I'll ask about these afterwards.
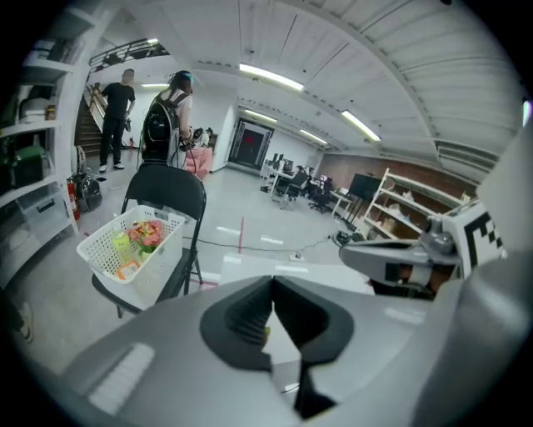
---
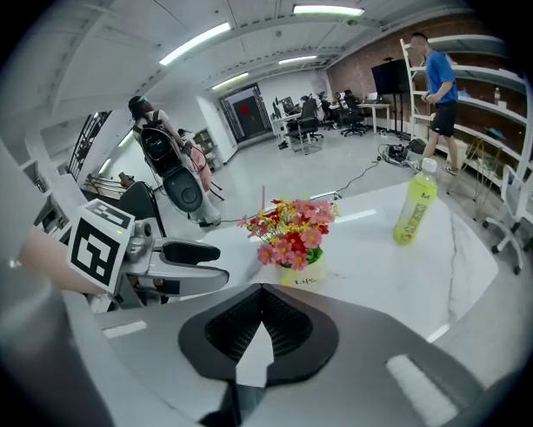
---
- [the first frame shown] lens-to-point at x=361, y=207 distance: 3.51 m
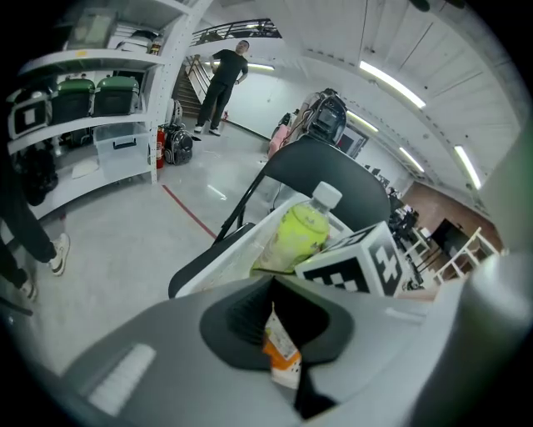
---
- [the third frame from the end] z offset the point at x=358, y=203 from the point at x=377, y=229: 0.93 m
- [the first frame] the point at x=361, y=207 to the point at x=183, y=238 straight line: 4.49 m
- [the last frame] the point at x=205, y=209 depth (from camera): 0.99 m
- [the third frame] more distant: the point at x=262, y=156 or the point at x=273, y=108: the point at x=273, y=108
